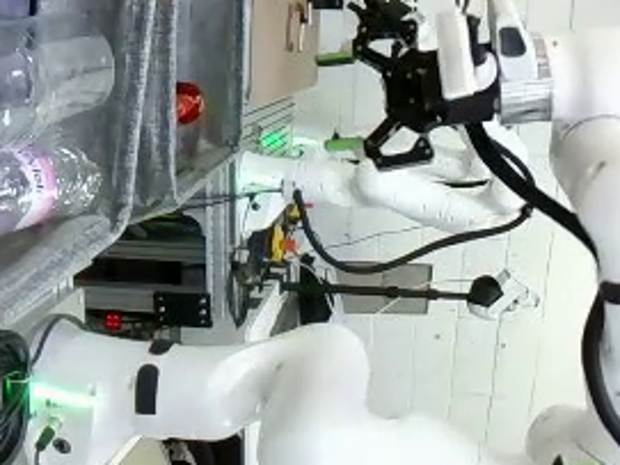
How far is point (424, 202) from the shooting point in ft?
6.847

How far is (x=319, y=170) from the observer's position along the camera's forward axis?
2.141m

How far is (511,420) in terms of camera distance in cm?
380.5

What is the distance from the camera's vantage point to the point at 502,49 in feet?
2.306

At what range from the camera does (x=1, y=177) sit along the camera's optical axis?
1.623 ft

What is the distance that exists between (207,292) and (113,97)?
4.946ft

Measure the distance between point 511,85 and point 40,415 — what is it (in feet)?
2.042

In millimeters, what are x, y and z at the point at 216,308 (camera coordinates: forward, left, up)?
(2114, 241, -193)

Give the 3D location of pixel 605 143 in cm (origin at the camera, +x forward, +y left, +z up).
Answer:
(70.6, -26.3, 8.2)

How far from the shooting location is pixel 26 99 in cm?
49.3

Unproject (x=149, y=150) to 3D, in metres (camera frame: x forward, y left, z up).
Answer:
(0.720, 0.141, 0.074)

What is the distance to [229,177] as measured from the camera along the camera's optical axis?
202.8 cm

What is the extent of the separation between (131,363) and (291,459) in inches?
8.60

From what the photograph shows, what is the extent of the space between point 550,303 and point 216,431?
2.925 m

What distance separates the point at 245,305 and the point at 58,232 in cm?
167.8

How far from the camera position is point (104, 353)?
93.2 centimetres

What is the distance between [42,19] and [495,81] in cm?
38.8

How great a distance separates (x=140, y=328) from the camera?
216.5 centimetres
